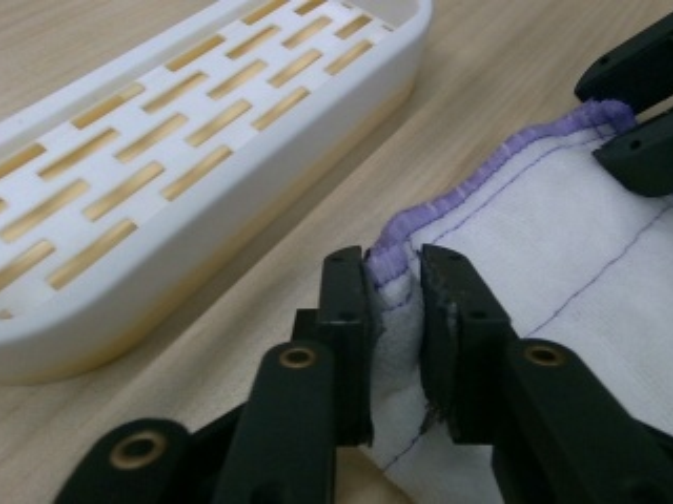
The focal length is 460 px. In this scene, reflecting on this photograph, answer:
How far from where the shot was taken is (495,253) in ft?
0.342

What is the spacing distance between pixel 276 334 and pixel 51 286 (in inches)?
1.96

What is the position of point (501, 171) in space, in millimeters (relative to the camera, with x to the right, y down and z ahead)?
(45, -22, 123)

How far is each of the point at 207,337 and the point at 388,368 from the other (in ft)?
0.150

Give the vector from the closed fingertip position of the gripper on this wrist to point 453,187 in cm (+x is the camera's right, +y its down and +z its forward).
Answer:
(1.9, -2.6, 1.7)

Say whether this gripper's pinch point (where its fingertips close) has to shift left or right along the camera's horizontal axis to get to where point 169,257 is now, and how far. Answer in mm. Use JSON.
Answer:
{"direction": "left", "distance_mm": 50}

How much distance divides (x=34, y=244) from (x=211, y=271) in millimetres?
39

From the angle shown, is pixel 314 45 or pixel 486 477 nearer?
pixel 486 477

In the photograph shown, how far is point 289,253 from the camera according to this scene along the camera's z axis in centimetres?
12.2

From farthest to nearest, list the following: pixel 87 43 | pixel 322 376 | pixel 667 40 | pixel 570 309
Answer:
pixel 87 43
pixel 667 40
pixel 570 309
pixel 322 376

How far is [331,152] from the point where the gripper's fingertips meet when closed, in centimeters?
4.3

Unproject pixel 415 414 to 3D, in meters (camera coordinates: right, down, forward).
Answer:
(0.015, 0.031, 0.086)

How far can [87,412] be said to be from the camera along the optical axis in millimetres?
100

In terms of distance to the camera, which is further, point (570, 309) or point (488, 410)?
point (570, 309)

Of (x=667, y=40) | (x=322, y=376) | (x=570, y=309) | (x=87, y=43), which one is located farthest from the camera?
(x=87, y=43)

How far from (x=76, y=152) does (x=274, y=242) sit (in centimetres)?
5.6

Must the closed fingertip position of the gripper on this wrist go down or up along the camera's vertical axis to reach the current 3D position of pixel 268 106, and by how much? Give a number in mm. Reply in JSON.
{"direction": "up", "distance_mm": 50}

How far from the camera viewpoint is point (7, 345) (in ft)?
0.271

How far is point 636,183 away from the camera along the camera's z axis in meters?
0.111

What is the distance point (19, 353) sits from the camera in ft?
0.284

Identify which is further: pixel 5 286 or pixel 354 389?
pixel 5 286

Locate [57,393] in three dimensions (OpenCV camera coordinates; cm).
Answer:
(-6.1, 3.1, 10.2)

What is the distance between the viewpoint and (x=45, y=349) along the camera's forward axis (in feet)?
0.289

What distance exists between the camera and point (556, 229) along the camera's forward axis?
4.19 inches

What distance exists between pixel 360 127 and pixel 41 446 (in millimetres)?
111

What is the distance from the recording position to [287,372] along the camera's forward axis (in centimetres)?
6.3
